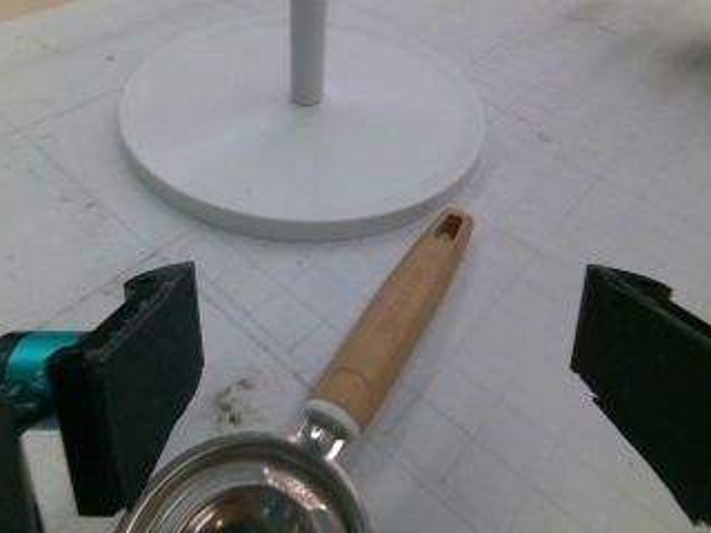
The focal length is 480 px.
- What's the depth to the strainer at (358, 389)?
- 15.5 cm.
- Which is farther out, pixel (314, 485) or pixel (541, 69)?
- Pixel (541, 69).
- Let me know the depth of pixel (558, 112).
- 31.6 cm.
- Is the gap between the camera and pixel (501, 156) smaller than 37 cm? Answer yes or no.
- Yes.
